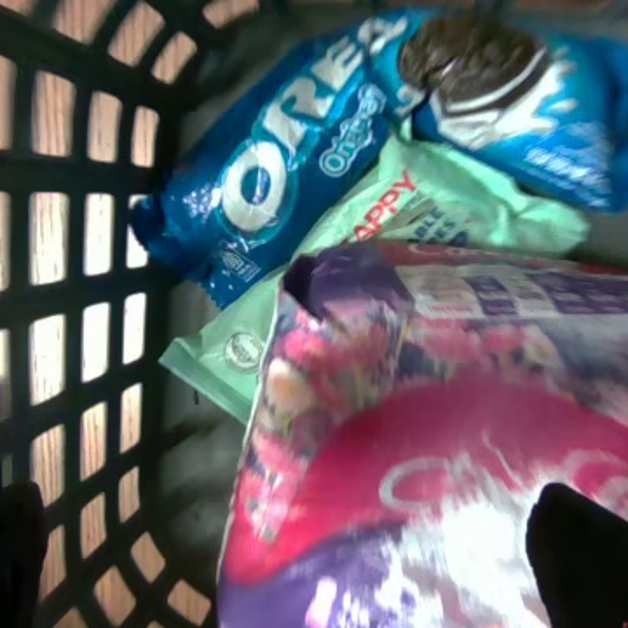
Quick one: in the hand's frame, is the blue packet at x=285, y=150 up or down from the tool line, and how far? 0.041 metres up
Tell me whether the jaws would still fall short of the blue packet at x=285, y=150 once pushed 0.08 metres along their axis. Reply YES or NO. YES
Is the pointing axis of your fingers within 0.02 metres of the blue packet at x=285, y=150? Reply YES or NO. NO
